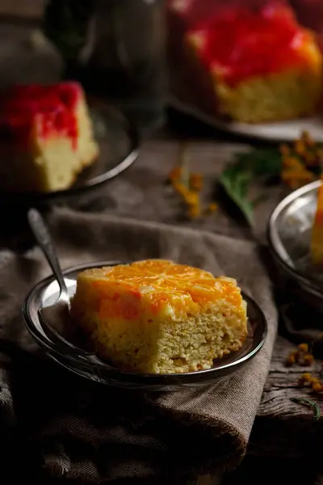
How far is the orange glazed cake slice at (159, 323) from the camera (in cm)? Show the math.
Edges: (70, 311), (246, 311)
Physical span ≈ 10.4 cm
Span in the image = 246 - 70 = 176 px
Focal length ≈ 1380 px
Depth = focal length * physical span / span in the image = 1380 * 10.4 / 176 = 81.5 cm
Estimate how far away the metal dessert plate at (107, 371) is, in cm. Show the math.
Edges: (24, 301), (256, 353)
Physical span ≈ 13.9 cm
Span in the image = sqrt((256 - 24)^2 + (353 - 301)^2) = 238 px
Depth = focal length * physical span / span in the image = 1380 * 13.9 / 238 = 80.6 cm
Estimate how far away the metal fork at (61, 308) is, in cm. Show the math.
Edges: (36, 209), (71, 350)
Physical span ≈ 8.9 cm
Span in the image = sqrt((71 - 36)^2 + (350 - 209)^2) = 145 px
Depth = focal length * physical span / span in the image = 1380 * 8.9 / 145 = 84.7 cm
